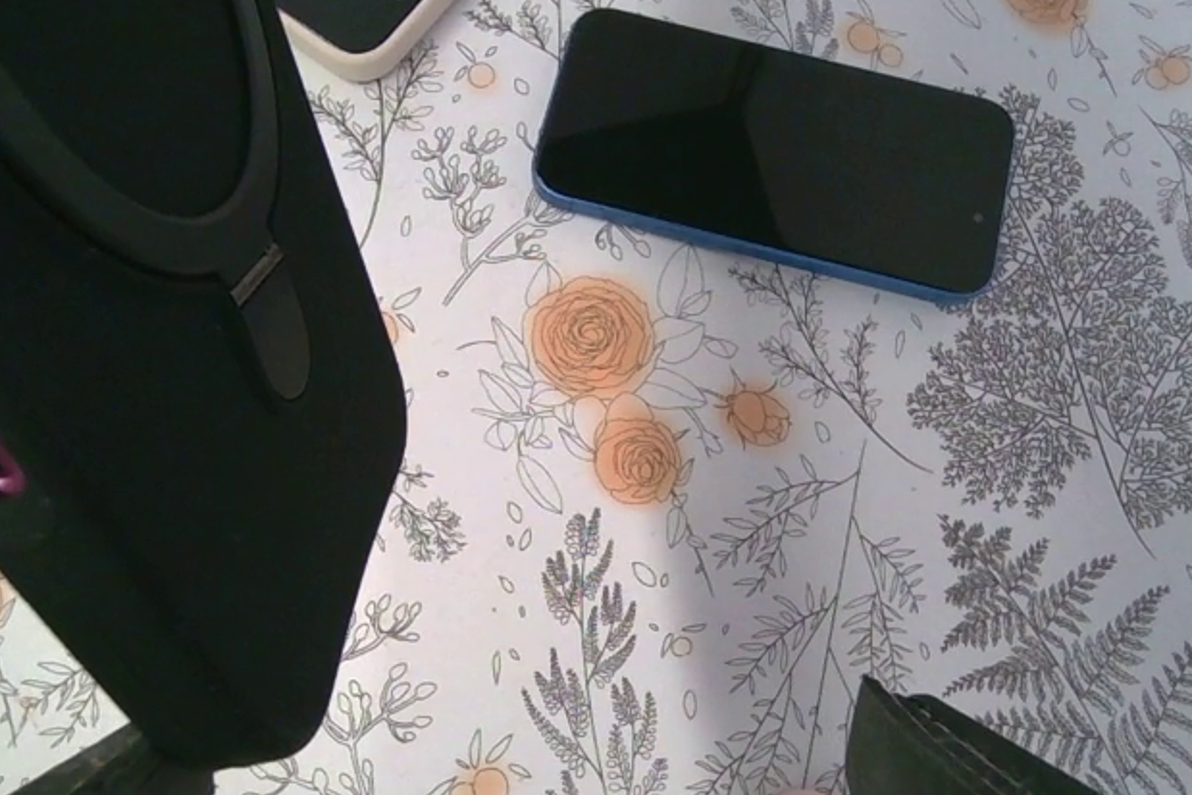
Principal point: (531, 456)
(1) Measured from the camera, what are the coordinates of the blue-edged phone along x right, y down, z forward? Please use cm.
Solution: [7.7, -9.5, 26.0]
